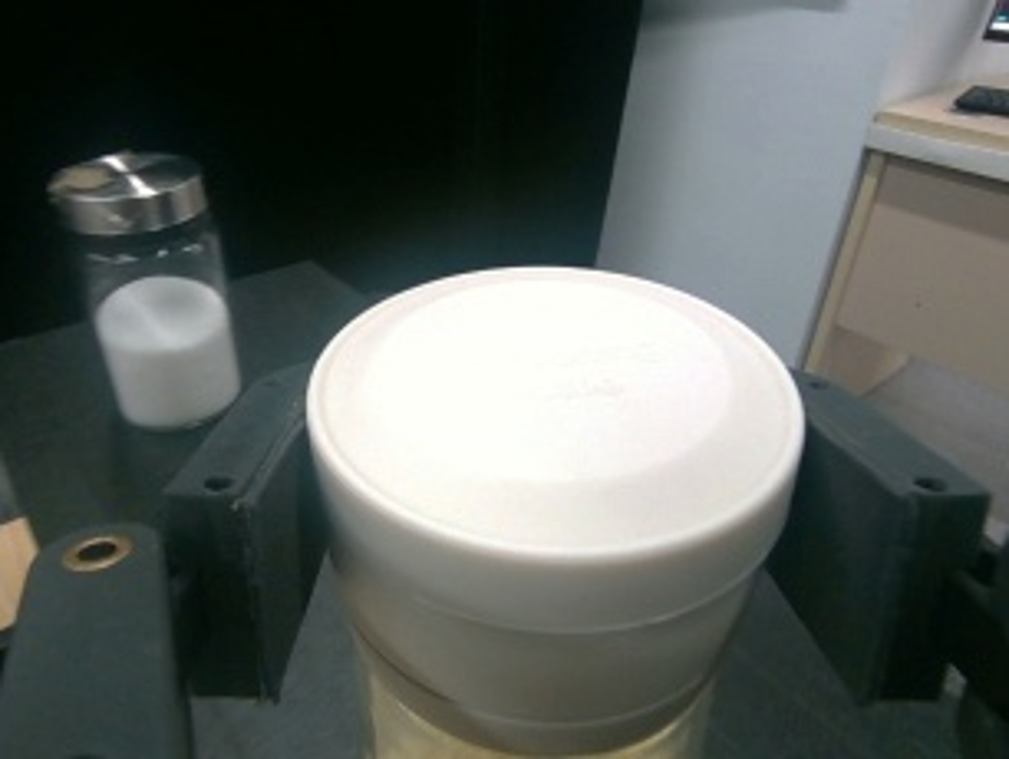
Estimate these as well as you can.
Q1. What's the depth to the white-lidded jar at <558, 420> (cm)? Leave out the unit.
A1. 8.0

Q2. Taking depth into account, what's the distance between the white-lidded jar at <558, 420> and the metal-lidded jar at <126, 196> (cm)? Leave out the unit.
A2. 22.0

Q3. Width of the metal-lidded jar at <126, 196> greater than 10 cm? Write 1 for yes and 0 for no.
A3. 0

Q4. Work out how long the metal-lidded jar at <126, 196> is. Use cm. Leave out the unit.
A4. 11.3

